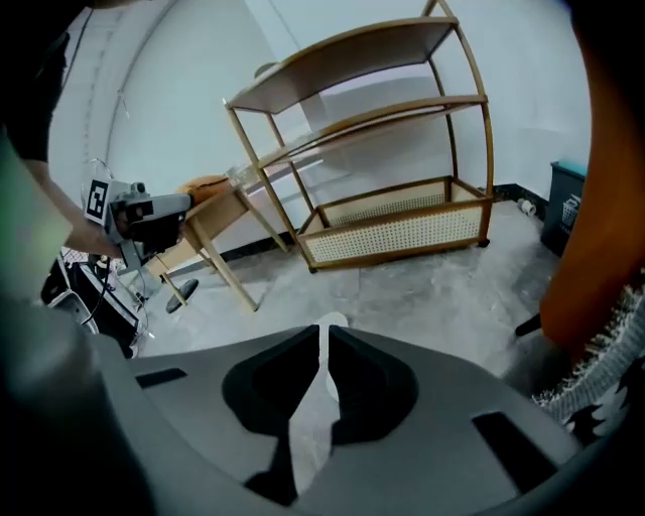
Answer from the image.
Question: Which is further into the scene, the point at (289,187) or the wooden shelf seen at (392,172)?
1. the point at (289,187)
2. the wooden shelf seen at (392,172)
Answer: 1

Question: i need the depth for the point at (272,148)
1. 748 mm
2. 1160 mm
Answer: 1

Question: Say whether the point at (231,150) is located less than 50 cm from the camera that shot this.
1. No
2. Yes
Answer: 1

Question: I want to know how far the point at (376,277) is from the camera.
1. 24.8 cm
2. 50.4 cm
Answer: 2

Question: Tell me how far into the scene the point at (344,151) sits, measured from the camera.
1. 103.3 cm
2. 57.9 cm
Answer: 2

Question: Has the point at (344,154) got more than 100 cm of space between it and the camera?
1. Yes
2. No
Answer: 2

